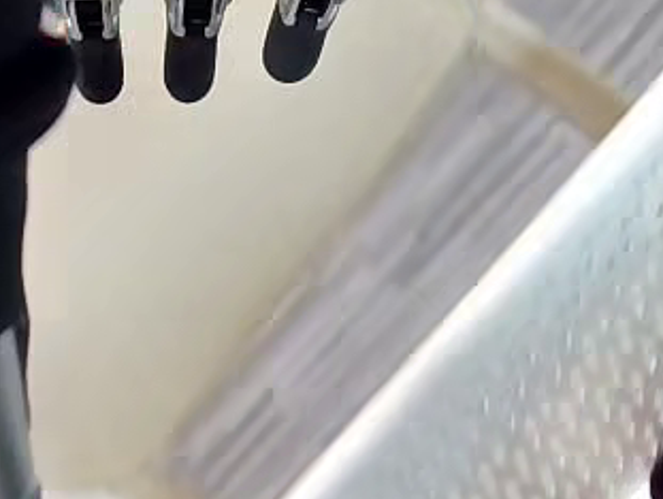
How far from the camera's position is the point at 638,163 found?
251 millimetres

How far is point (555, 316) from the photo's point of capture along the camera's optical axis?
0.26 metres

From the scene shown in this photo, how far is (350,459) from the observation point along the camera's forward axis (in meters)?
0.26

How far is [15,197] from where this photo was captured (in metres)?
0.06

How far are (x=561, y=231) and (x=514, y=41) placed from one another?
0.450 feet

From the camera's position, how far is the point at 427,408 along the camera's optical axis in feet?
0.86

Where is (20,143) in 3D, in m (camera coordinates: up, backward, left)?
(0.009, -0.052, 0.027)

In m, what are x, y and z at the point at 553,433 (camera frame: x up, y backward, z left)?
(-0.068, -0.277, -0.080)

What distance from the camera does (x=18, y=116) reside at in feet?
0.16

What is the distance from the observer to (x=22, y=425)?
69mm

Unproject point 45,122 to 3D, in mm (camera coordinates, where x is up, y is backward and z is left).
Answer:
(11, -53, 25)

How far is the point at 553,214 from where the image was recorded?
258 mm

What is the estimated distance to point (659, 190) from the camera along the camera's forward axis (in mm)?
256
